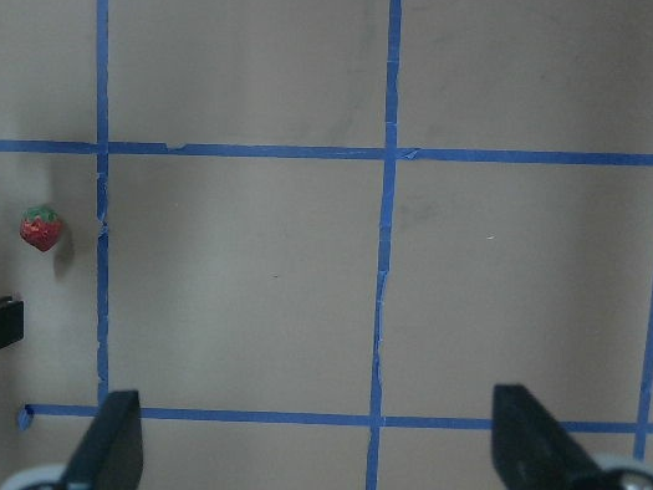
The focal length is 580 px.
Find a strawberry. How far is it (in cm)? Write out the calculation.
Position in the image: (41, 225)
Endpoints: (23, 218), (58, 236)
Apparent size = √((58 − 23)² + (236 − 218)²) = 39 px
True size ≈ 3.1 cm
Depth = focal length × true size ÷ apparent size = 580 × 3.1 ÷ 39 = 46.1 cm
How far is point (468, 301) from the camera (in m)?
0.50
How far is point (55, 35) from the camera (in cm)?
47.8
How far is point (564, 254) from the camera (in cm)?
49.0
